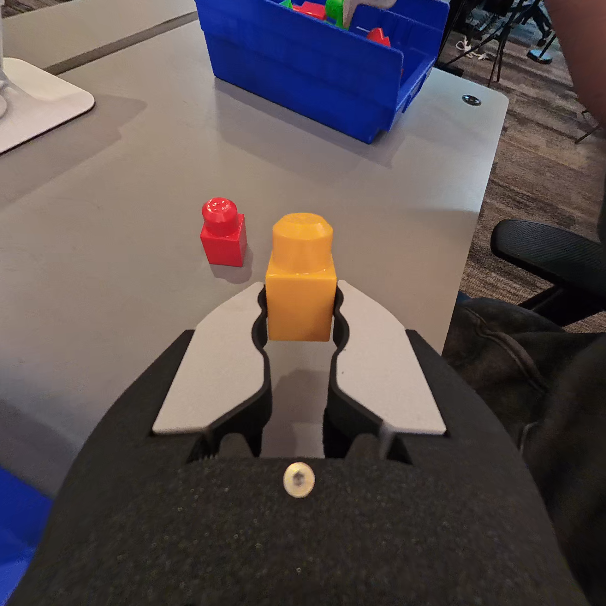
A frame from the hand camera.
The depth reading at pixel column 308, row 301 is 11.6 centimeters.
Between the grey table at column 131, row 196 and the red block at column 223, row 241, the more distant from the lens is the grey table.
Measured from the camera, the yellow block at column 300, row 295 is 11.4 centimeters away.
